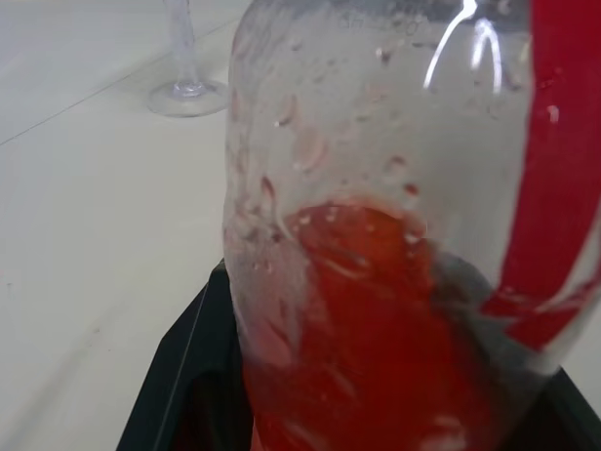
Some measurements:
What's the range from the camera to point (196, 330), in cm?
7 cm
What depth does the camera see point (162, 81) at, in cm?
34 cm
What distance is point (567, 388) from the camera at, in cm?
7 cm
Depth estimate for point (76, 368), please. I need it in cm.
14 cm
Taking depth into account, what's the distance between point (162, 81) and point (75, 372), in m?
0.27 m
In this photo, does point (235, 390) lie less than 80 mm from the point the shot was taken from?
Yes
